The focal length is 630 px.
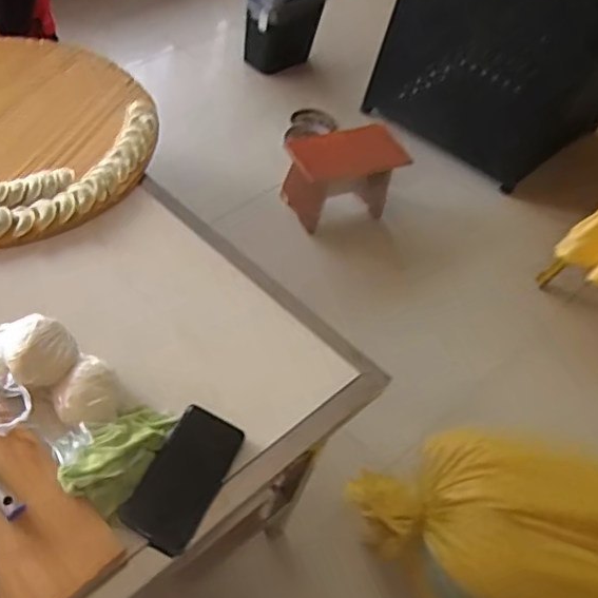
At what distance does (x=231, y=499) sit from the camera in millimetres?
724

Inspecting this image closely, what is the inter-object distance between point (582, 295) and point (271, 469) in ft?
4.150

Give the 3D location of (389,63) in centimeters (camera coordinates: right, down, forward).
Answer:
(24.2, -71.3, 208.6)

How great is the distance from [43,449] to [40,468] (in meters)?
0.023

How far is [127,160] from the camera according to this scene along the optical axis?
0.991 meters

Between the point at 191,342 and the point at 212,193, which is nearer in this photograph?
the point at 191,342

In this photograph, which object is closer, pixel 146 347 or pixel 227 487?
pixel 227 487

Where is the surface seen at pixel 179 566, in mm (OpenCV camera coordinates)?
(-202, 445, 1011)

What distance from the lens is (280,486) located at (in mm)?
1062

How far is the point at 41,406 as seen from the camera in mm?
704

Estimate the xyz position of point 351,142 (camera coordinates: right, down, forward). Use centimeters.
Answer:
(11.4, -41.0, 177.6)

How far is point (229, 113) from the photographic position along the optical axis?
185.6cm

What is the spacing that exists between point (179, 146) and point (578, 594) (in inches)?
54.64

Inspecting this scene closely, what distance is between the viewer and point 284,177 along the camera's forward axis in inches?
73.09

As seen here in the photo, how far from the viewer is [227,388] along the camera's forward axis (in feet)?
2.597

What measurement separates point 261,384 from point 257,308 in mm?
121

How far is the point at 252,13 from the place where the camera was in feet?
6.673

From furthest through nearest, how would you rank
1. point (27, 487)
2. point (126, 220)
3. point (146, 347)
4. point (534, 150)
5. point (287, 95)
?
point (287, 95), point (534, 150), point (126, 220), point (146, 347), point (27, 487)

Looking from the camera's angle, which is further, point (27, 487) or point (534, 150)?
point (534, 150)

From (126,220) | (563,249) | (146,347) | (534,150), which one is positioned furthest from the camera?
(534,150)

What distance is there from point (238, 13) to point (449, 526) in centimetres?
218.2

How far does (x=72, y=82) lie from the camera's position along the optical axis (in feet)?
3.719

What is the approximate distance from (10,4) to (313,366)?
1.116m
